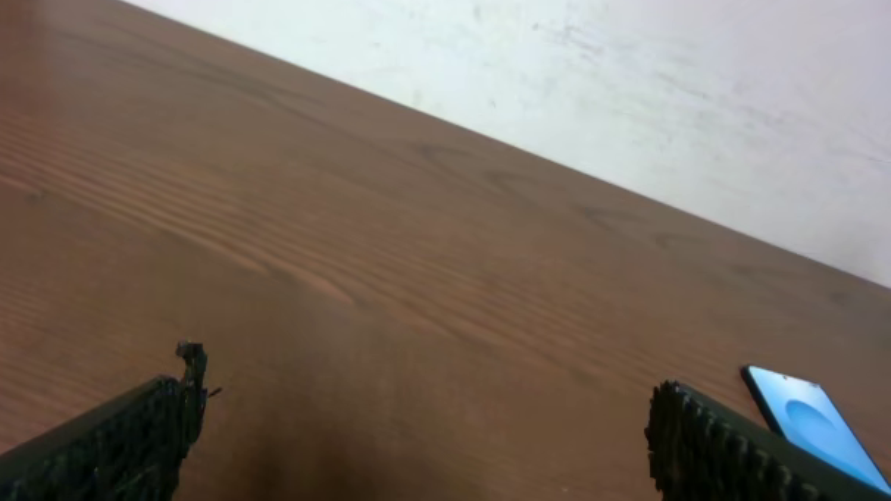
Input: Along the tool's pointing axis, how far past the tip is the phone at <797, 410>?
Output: The forward offset of the phone at <797, 410> from the gripper's fingertips along the gripper's pointing direction is 197 millimeters.
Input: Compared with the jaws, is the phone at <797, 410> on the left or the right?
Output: In the photo, the phone at <797, 410> is found to the right of the gripper.
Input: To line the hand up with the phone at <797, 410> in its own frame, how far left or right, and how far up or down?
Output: To line the gripper up with the phone at <797, 410> in its own frame, it should move 287 millimeters to the right and 207 millimeters down.
